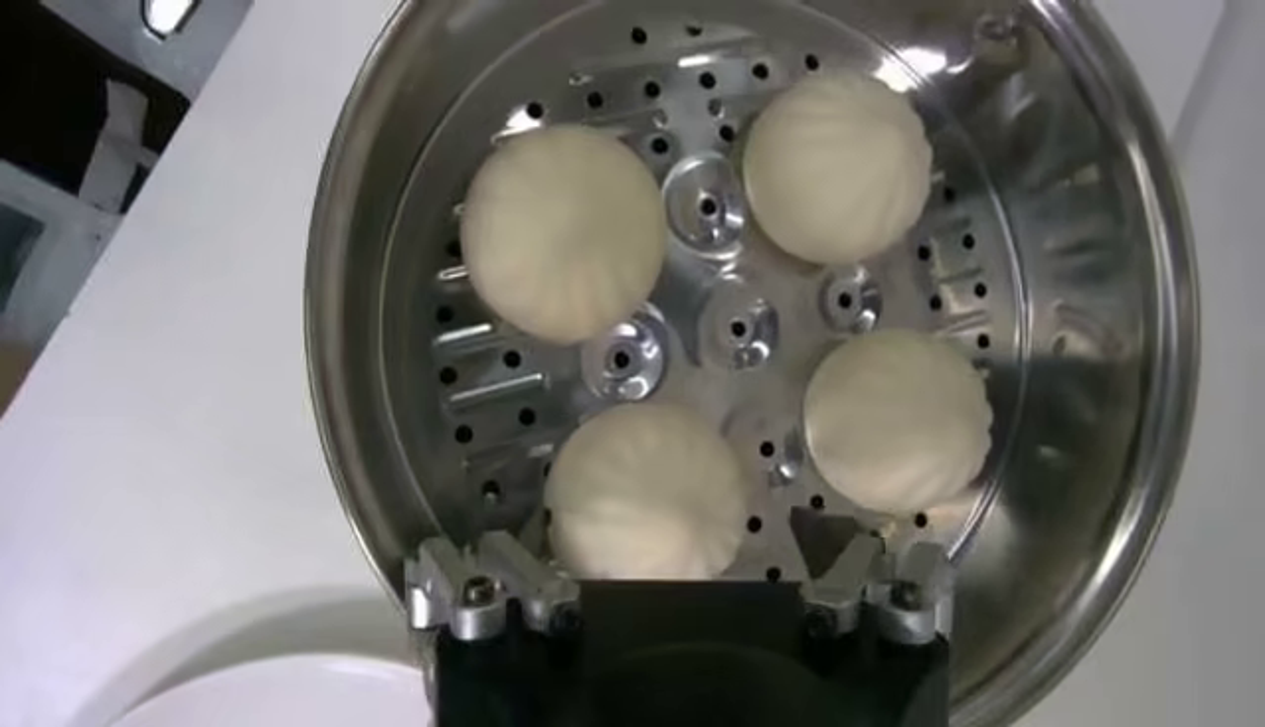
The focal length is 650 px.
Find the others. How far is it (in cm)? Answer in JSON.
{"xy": [564, 234], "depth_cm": 20.6}
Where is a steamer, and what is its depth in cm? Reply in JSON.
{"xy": [338, 336], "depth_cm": 17.5}
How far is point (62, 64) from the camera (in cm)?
70.6
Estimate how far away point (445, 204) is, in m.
0.242
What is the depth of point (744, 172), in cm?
26.3
